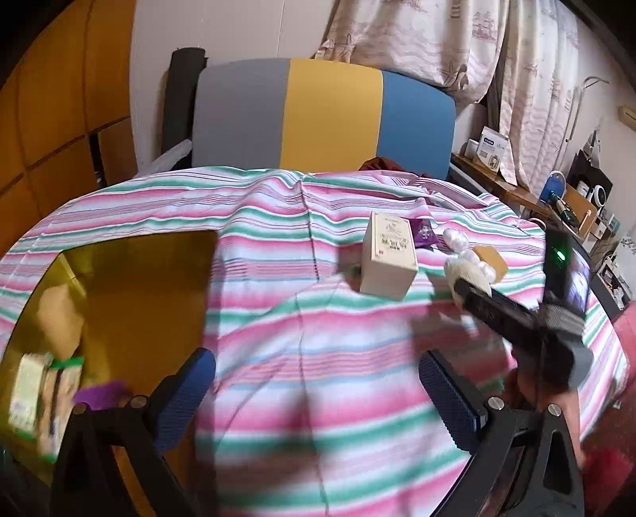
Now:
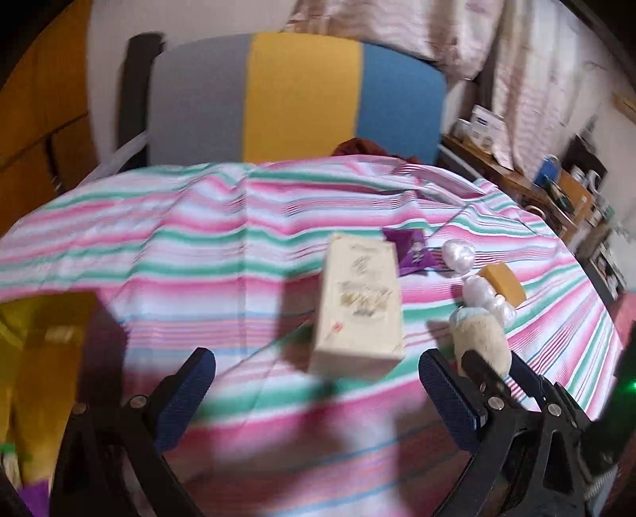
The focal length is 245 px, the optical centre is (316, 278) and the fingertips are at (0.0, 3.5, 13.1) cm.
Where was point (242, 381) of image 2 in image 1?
[319, 290]
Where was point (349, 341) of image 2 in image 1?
[388, 258]
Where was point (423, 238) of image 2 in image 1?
[429, 225]
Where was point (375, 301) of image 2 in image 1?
[400, 243]
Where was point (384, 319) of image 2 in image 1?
[406, 251]
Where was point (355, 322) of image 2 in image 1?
[390, 251]
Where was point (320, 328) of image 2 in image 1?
[372, 252]
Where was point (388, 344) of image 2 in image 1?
[409, 262]
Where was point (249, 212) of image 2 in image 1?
[308, 203]
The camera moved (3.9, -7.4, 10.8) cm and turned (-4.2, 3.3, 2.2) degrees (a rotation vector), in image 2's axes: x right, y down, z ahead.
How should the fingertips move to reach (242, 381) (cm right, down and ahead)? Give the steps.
Same point in image 1: (319, 290)
Lens distortion: too large to triangulate
Estimated depth: about 14.4 cm
Right of the camera: about -4.8 cm
Down from the camera: about 6.7 cm
From the fingertips = (right, down, depth) - fingertips = (-4.8, 6.7, 14.4) - (0.0, 3.5, 13.1) = (-4.8, 3.2, 1.3) cm
Between the fingers? no
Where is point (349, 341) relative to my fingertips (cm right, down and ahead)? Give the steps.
Same point in image 1: (388, 258)
Lens distortion: small
Corrected for the turn = (388, 258) rotated by (4.2, -3.3, -2.2) degrees = (372, 238)
Disparity in y = 238 - 341 = -103 px
Pixels from centre = 238 - 278 = -40 px
Depth = (focal length * move down - pixels from centre * move ahead) / disparity = (245 * (-7.4) - (-40) * 10.8) / (-103) = (-1813 - (-432)) / (-103) = -1381 / (-103) = 13.4 cm
Right of the camera: about 1.9 cm
Down from the camera: about 3.6 cm
From the fingertips = (right, down, depth) - fingertips = (1.9, 3.6, 13.4) - (0.0, 3.5, 13.1) = (1.9, 0.1, 0.3) cm
Between the fingers? yes
